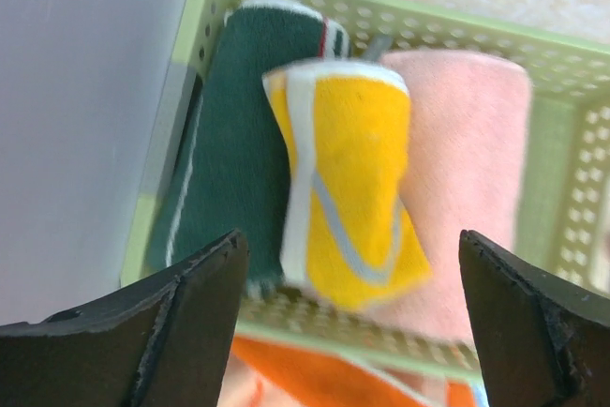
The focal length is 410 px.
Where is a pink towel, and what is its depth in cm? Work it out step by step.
Location: (468, 85)
Edge pixels: (440, 339), (457, 50)
Apparent size = sqrt((457 - 440)^2 + (339 - 50)^2) = 289 px
Physical size ≈ 17.4 cm
Depth = focal length * physical size / apparent size = 410 * 17.4 / 289 = 24.7 cm
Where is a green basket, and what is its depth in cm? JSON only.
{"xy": [606, 87], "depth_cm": 27.1}
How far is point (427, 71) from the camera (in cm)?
24.1
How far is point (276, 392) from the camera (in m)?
0.287
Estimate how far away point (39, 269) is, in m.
0.188
